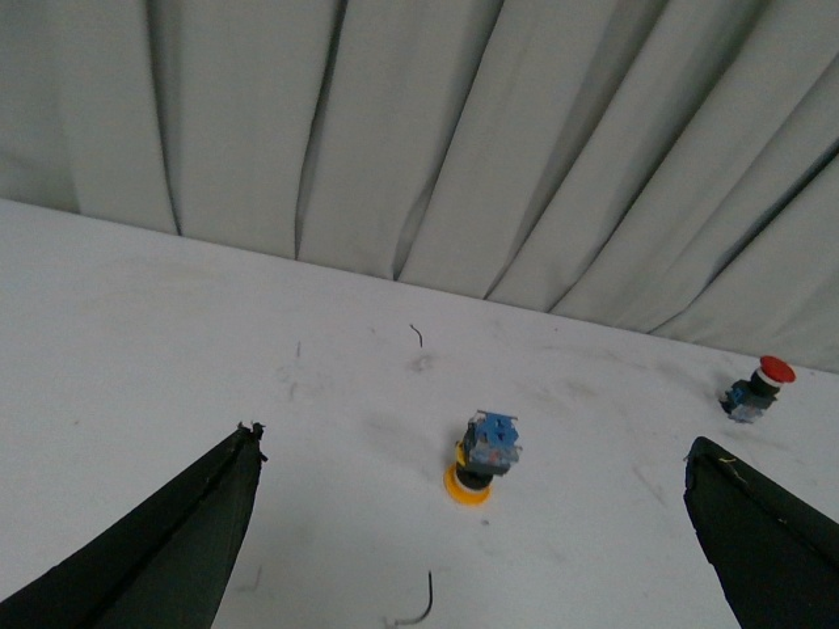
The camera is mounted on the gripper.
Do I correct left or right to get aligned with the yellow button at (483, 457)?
right
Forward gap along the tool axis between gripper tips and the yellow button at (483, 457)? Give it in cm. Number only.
19.3
